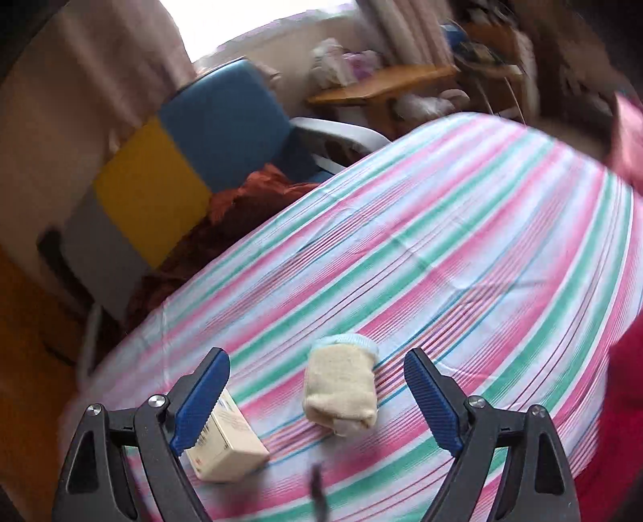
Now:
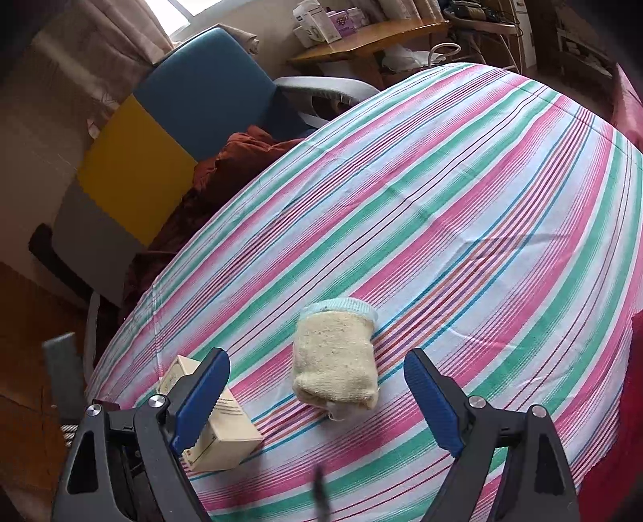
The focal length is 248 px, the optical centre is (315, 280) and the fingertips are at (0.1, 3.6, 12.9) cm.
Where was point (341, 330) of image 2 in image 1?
[348, 360]
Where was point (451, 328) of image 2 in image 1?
[441, 362]
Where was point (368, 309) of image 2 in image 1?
[371, 344]
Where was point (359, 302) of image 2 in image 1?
[364, 338]
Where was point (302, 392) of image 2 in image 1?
[312, 410]
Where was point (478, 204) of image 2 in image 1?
[470, 256]
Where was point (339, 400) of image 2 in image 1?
[344, 417]
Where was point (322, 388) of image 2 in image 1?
[329, 407]
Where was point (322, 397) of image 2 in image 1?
[329, 415]
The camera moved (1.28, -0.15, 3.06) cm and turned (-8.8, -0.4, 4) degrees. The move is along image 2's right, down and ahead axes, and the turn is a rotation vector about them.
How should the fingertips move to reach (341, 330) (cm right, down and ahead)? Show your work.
In image 1: (348, 360)
Lens distortion: too large to triangulate
Depth ≈ 14.9 cm
Right of the camera = (x - centre x) × depth / focal length = (341 - 315) × 14.9 / 248 = 1.6 cm
Down from the camera = (y - centre y) × depth / focal length = (330 - 280) × 14.9 / 248 = 3.0 cm
Offset = (right, down, depth) - fingertips = (1.6, 3.0, 14.9) - (0.1, 3.6, 12.9) = (1.5, -0.6, 2.0) cm
Between the fingers? no
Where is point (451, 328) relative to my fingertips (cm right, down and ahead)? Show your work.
In image 1: (441, 362)
Lens distortion: too large to triangulate
Depth ≈ 14.9 cm
Right of the camera ≈ 9.3 cm
Down from the camera ≈ 3.3 cm
Offset = (right, down, depth) - fingertips = (9.3, 3.3, 14.9) - (0.1, 3.6, 12.9) = (9.2, -0.3, 2.0) cm
Between the fingers? no
